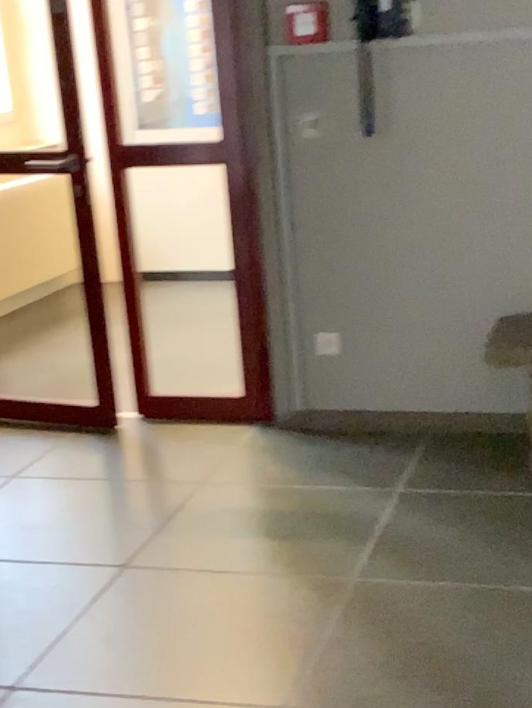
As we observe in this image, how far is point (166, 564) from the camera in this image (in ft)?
11.7

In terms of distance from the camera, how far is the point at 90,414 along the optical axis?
16.0ft

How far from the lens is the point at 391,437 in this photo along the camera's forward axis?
4.47 m

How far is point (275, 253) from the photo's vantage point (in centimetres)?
458

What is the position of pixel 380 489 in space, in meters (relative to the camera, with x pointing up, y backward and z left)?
(-0.45, -4.01, -0.38)

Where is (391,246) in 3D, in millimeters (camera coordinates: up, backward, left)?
(390, -4446, -458)

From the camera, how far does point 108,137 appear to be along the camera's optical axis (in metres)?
4.66

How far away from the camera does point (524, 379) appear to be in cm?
410

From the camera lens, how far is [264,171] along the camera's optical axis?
14.8 ft

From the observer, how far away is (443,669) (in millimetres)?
2854

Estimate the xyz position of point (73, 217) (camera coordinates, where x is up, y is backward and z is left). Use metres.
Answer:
(0.52, -4.74, 0.74)

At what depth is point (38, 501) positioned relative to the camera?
4.12 m
